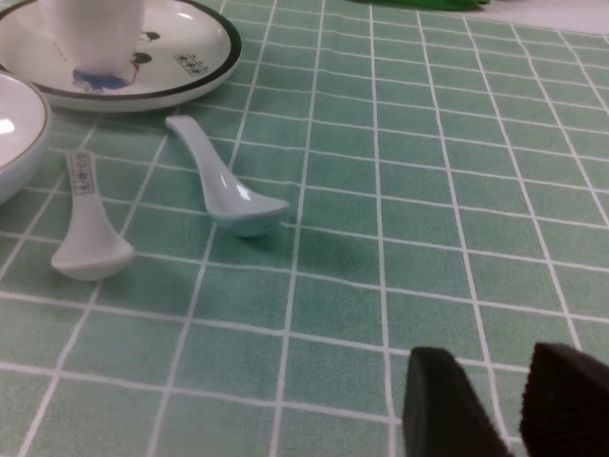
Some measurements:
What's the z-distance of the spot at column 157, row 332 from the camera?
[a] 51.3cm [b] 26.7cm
[b] 26.7cm

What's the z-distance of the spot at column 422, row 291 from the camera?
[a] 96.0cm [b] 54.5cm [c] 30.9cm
[c] 30.9cm

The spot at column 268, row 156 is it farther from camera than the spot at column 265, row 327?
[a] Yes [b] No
[a] Yes

